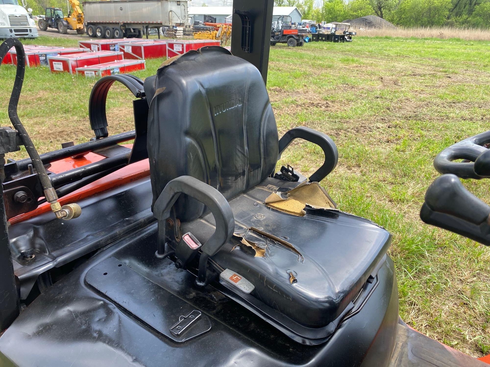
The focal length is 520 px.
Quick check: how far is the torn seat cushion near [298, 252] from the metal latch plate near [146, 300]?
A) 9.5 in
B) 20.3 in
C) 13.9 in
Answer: C
